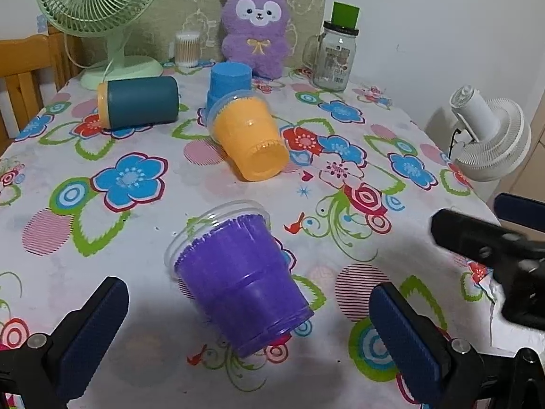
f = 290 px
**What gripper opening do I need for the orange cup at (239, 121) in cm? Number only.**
6.0

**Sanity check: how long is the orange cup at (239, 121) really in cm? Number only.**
9.9

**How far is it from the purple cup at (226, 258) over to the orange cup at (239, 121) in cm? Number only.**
17.1

